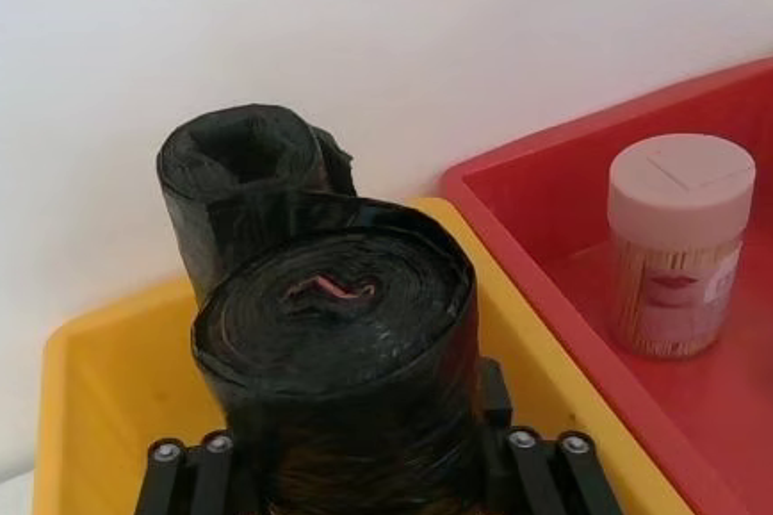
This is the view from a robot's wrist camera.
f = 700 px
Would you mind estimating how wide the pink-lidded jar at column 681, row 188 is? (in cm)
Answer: 4.6
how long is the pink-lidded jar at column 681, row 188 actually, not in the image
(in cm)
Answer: 9.2
